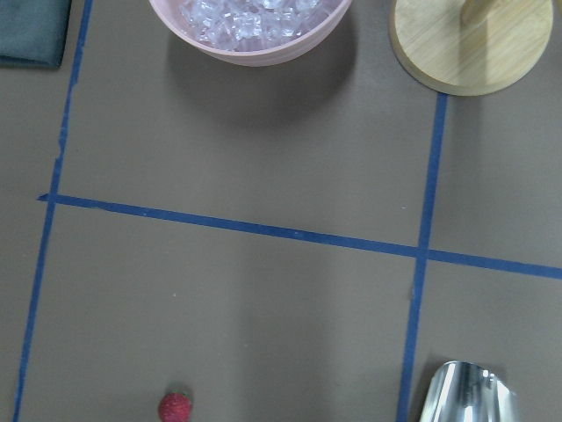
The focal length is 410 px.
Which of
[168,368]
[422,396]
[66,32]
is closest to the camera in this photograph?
[422,396]

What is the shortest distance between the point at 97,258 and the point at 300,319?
22.9 centimetres

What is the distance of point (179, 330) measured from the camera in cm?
42.2

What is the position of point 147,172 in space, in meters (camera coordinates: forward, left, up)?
(0.439, 0.146, 0.040)

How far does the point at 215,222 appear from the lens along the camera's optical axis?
1.391ft

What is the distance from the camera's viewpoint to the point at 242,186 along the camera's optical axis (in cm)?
42.2

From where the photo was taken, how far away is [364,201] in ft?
1.320

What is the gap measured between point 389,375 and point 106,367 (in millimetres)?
292

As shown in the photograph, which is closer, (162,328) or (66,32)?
(162,328)

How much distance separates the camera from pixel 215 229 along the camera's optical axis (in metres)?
0.423

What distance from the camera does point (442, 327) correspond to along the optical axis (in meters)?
0.383

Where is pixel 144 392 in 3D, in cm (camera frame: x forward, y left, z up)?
(42.3, 14.4, -19.1)

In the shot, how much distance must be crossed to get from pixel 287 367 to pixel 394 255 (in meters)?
0.153

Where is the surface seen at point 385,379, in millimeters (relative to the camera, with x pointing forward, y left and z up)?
(387, -99, -162)

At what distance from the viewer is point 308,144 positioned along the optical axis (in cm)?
41.5

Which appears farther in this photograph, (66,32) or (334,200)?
(66,32)

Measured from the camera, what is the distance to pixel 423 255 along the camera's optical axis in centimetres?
39.0

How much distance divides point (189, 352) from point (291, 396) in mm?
113

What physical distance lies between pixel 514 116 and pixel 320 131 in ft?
0.607

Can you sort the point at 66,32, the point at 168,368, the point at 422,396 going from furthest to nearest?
the point at 66,32 > the point at 168,368 > the point at 422,396

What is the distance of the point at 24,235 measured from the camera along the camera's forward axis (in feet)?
1.498

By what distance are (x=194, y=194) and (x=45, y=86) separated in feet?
0.728
